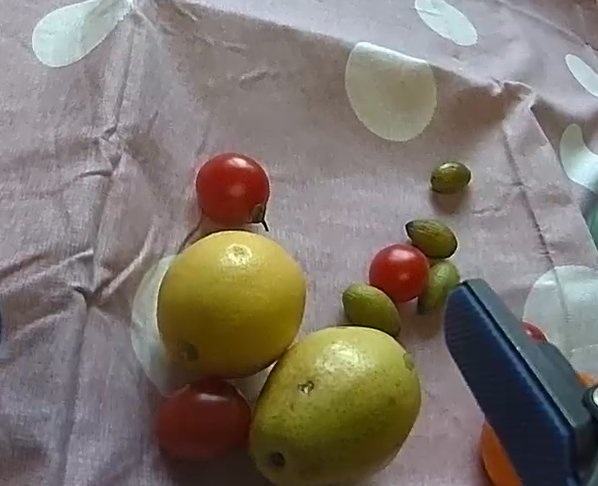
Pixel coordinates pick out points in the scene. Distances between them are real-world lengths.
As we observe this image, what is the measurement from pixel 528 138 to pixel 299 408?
0.262m

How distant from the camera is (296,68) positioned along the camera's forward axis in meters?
0.292

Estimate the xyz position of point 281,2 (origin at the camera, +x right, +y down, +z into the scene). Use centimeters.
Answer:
(-1.0, -16.6, 34.4)

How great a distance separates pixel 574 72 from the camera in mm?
498

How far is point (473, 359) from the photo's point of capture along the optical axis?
108 mm

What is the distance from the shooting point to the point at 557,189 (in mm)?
312

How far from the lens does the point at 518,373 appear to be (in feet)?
0.296

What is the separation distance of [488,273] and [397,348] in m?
0.128

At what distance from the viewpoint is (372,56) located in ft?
1.030

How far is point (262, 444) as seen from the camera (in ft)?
0.526

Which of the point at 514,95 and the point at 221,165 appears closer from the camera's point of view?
the point at 221,165

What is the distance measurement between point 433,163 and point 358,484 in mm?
198

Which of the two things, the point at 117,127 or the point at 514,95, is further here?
the point at 514,95

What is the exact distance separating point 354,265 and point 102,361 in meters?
0.133

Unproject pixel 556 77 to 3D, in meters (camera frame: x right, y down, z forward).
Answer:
(0.262, -0.150, 0.470)

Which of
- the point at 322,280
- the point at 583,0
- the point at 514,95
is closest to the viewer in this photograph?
the point at 322,280

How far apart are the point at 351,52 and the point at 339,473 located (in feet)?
0.787

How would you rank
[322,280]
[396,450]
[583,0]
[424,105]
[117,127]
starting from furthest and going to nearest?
1. [583,0]
2. [424,105]
3. [322,280]
4. [117,127]
5. [396,450]

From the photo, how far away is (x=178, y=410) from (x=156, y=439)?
0.058ft

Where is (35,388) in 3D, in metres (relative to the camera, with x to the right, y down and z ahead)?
(-0.078, 0.048, 0.146)

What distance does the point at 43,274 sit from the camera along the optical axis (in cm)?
16.3

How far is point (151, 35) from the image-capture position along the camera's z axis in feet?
0.829

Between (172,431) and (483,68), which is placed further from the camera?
(483,68)
